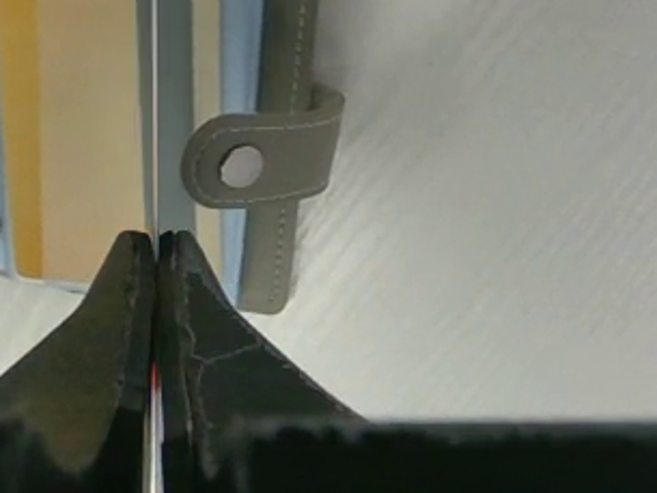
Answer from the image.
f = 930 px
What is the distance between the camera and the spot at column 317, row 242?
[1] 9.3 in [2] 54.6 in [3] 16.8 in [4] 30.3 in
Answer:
1
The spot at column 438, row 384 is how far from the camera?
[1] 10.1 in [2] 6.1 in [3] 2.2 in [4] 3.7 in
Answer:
1
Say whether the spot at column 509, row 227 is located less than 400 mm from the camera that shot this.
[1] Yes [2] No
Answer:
1
